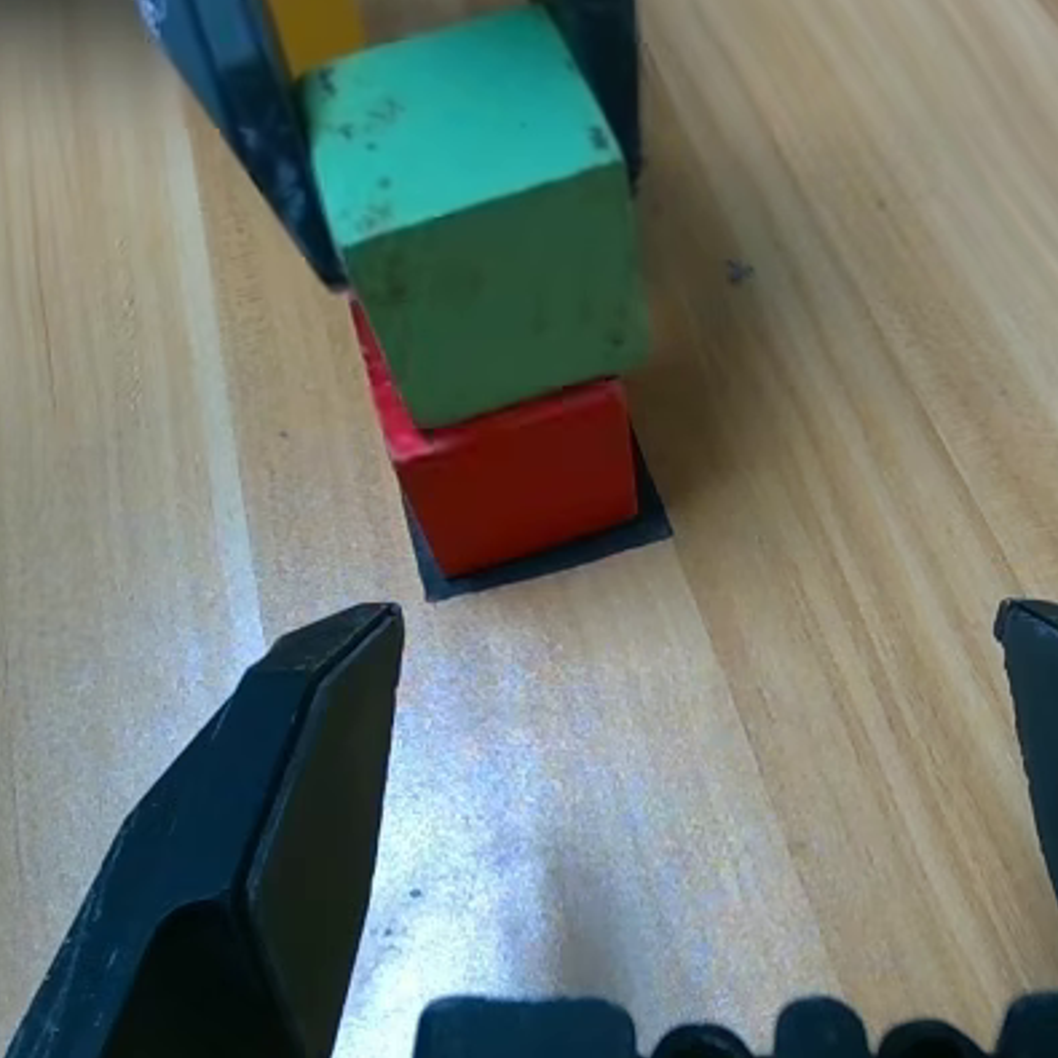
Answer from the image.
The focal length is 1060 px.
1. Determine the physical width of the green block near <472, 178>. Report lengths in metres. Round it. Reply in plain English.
To fit around the green block near <472, 178>, the fingers should spread 0.04 m.
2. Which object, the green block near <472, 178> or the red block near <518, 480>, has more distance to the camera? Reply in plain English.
Between the green block near <472, 178> and the red block near <518, 480>, the greater distance from the camera belongs to the red block.
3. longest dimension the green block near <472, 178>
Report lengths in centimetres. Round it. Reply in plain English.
The real-world length of the green block near <472, 178> comes to approximately 6 cm.
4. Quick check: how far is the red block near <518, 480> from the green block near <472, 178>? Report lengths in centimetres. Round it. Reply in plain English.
Taking depth into account, the red block near <518, 480> and the green block near <472, 178> are 6 cm apart.
